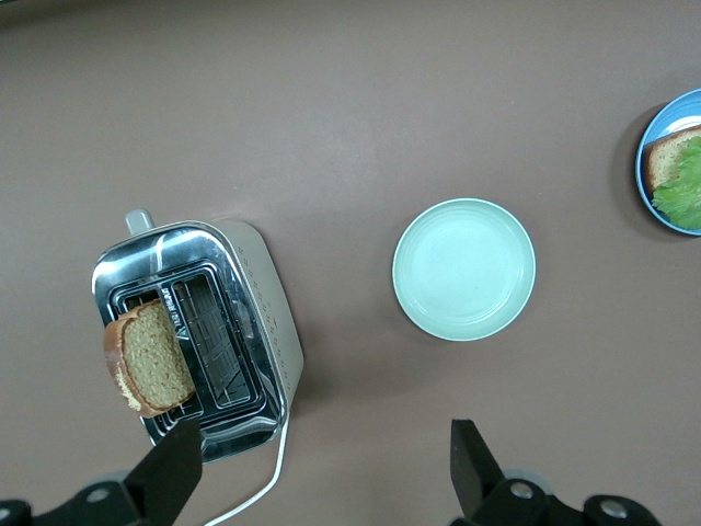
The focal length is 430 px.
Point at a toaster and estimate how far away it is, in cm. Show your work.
Position in the image: (213, 276)
Edge pixels: (163, 227), (247, 448)
Span in pixels = √((247 − 163)² + (448 − 227)²) = 236 px
True span ≈ 24.4 cm
Distance = focal length × true span ÷ span in pixels = 430 × 24.4 ÷ 236 = 44.5 cm
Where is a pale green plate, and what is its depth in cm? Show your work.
Position in the image: (463, 269)
Edge pixels: (392, 269), (535, 269)
Span in pixels = 535 − 392 = 143 px
True span ≈ 19.9 cm
Distance = focal length × true span ÷ span in pixels = 430 × 19.9 ÷ 143 = 59.8 cm
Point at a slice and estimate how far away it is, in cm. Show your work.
Position in the image: (147, 366)
Edge pixels: (127, 312), (164, 411)
Span in pixels = √((164 − 127)² + (411 − 312)²) = 106 px
True span ≈ 10.1 cm
Distance = focal length × true span ÷ span in pixels = 430 × 10.1 ÷ 106 = 41.0 cm
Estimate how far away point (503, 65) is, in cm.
57.4
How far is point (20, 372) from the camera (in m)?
0.617
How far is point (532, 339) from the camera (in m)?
0.619
